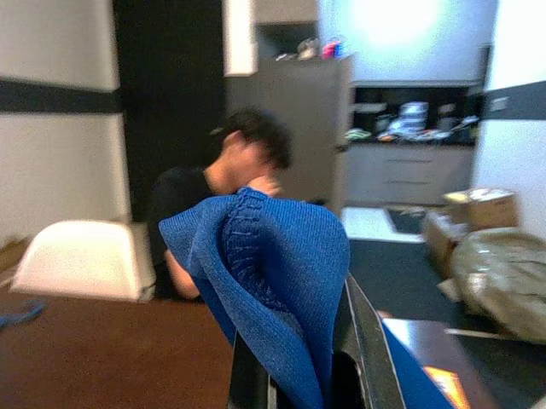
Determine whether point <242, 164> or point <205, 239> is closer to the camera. point <205, 239>
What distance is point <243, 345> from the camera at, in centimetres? 7.1
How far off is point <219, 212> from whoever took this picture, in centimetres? 8.1
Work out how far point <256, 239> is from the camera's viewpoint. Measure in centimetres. 7.5
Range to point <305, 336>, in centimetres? 6.8
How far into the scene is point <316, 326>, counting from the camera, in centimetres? 6.8
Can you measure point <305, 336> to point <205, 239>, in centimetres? 2.9
